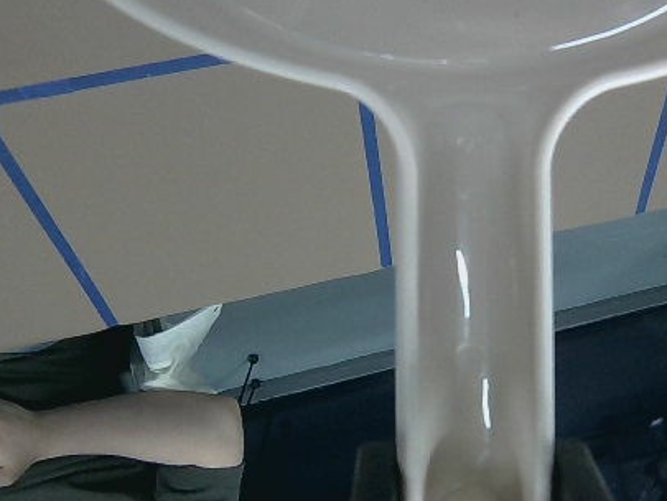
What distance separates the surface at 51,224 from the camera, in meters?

About 0.573 meters.

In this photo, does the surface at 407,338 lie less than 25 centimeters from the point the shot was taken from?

Yes.

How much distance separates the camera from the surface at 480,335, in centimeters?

About 14.8 centimeters.

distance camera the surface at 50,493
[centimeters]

About 103.3 centimeters.

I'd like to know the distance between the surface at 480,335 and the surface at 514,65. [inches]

About 3.4 inches.

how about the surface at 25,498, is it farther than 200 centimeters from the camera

No.

